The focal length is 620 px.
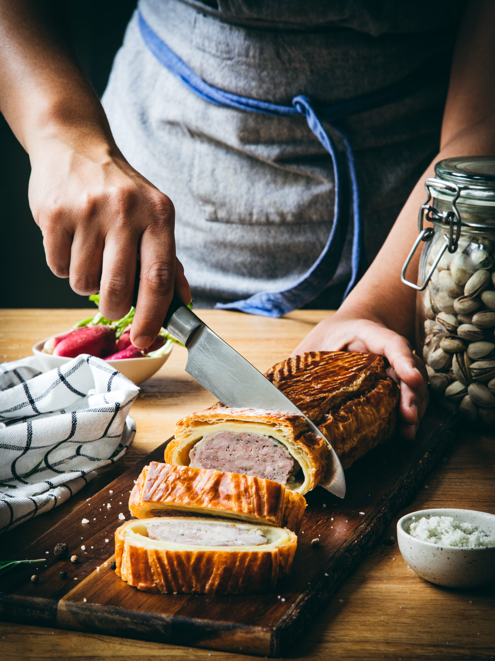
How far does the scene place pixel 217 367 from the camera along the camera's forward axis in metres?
1.92

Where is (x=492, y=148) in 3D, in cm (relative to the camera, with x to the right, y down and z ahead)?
(109, -81, 277)

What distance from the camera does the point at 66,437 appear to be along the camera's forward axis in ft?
6.16

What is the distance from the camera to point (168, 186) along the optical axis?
3645 millimetres

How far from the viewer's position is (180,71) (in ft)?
11.1

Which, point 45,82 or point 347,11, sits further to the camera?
point 347,11

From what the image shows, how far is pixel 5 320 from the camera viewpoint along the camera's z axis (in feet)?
11.8

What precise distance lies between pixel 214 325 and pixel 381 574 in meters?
2.09

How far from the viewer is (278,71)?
3.17m

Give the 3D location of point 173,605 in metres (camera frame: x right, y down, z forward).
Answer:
(-0.16, 0.58, 1.31)

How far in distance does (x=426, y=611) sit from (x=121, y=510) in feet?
2.74

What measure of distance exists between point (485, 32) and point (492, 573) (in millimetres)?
2394

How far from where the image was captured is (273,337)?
3275mm

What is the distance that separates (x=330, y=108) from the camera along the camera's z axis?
3133 mm

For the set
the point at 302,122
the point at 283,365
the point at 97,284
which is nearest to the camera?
the point at 97,284

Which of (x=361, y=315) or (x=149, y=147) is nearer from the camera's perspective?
(x=361, y=315)

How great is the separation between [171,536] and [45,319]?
2429 millimetres

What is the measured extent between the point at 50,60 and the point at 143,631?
1874 mm

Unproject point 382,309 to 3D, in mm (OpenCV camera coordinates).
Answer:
(583, -89, 2693)

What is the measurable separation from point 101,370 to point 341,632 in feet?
3.96

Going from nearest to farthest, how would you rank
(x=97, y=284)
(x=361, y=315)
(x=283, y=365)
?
(x=97, y=284), (x=283, y=365), (x=361, y=315)

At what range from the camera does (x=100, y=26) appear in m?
6.05

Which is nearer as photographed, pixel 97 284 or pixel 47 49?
pixel 97 284
